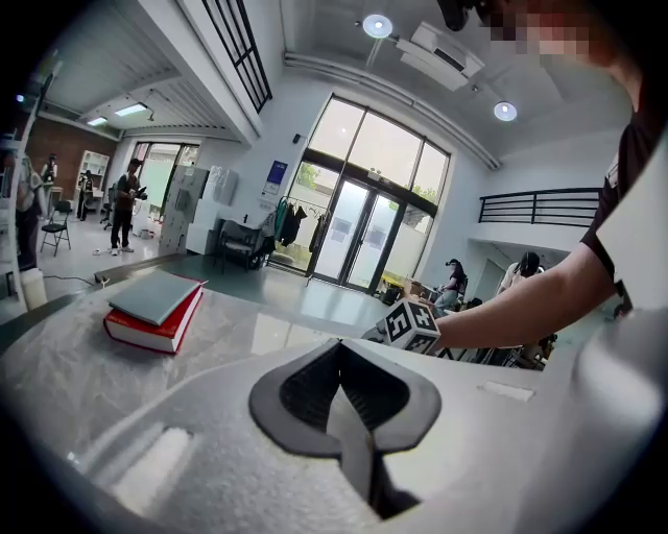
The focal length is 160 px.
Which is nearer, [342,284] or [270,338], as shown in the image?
[270,338]

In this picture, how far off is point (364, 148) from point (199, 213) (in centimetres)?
369.4

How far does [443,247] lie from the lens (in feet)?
11.268

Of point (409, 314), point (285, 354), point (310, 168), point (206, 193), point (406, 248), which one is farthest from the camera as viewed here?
point (406, 248)

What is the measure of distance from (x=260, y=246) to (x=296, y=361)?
314.5 cm

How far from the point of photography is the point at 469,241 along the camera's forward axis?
3.473 metres

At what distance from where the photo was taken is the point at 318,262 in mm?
3524

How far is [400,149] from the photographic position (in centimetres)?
323.1

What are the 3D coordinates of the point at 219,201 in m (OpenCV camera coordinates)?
(-2.117, -1.098, 2.424)

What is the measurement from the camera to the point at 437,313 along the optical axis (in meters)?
2.817

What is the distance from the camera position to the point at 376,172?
3266mm

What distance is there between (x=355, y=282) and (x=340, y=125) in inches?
146.92

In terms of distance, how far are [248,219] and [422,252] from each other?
13.310 ft

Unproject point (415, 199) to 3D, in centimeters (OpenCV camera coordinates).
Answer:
(195.2, -148.9, 341.7)

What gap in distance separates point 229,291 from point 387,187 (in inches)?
142.95

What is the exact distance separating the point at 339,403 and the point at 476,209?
5215mm

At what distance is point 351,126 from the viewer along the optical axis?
3017 millimetres

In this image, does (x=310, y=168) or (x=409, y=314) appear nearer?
(x=409, y=314)

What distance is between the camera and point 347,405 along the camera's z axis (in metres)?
0.259

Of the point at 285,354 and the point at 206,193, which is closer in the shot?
the point at 285,354

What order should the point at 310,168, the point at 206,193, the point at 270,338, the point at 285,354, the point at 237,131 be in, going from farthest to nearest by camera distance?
the point at 310,168 → the point at 206,193 → the point at 237,131 → the point at 270,338 → the point at 285,354

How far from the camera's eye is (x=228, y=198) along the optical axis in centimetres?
264.3

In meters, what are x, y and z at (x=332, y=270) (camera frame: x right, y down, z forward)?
(-0.055, 0.213, 3.586)
